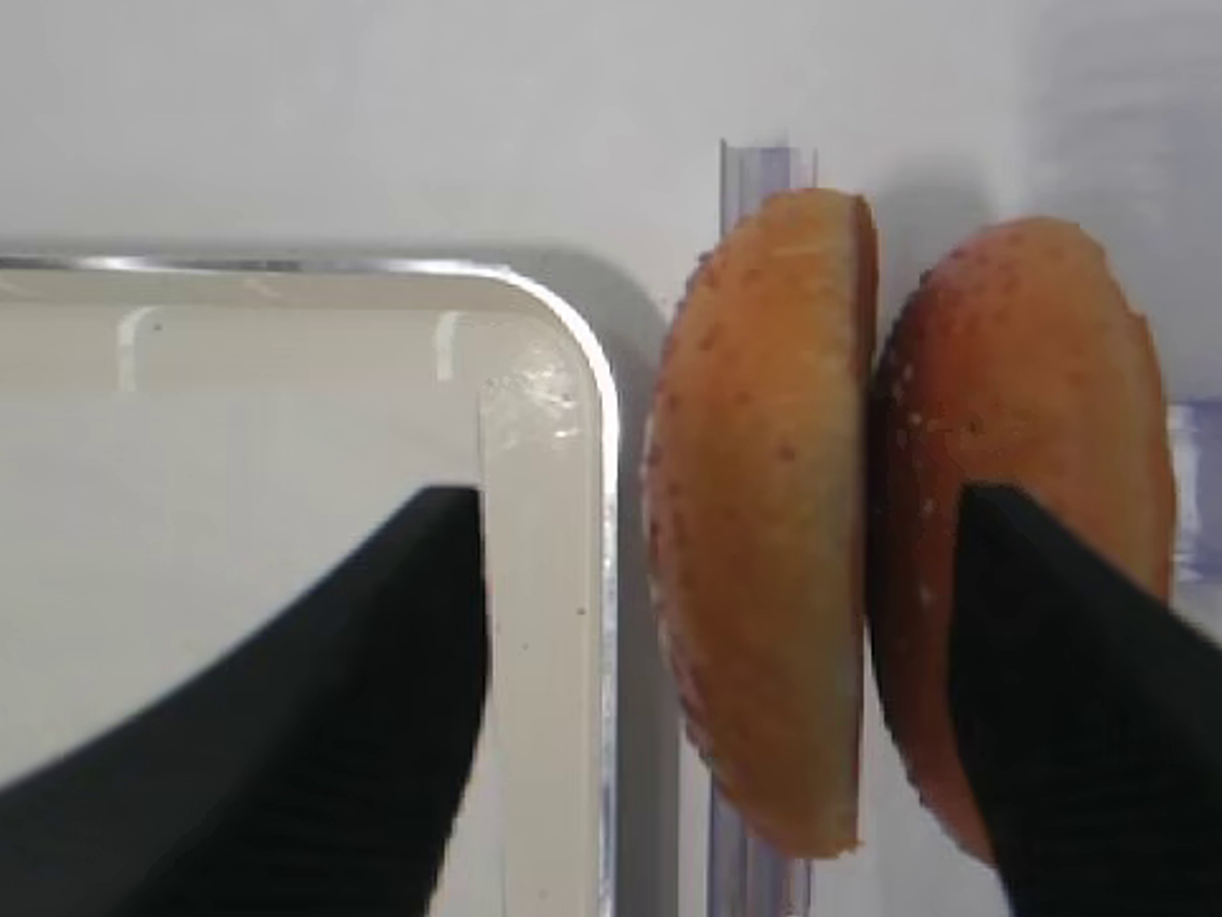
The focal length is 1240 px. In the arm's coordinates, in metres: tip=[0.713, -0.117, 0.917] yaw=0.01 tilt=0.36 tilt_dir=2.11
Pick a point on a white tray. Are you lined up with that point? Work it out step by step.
White tray: at (550, 430)
Where the gripper would land: (746, 523)
Error right in the image ≈ -0.058 m
Error up in the image ≈ -0.008 m (as if seen from straight overhead; perspective puts the point's pixel above the landing spot)
Image right, in the arm's axes = (cos(yaw), sin(yaw)) = (cos(0.01), sin(0.01)) = (1.000, 0.010)
Image up, in the arm's axes = (-sin(yaw), cos(yaw)) = (-0.010, 1.000)
Move = error right · image right + error up · image up = -0.058 · (1.000, 0.010) + (-0.008) · (-0.010, 1.000) = (-0.058, -0.009) m
Goal = tip + move = (0.713, -0.117) + (-0.058, -0.009) = (0.655, -0.126) m
Distance to move = √((-0.058)² + (-0.009)²) = 0.059 m
Lined up (within 0.02 m)? 0.059 ≥ 0.02, so no
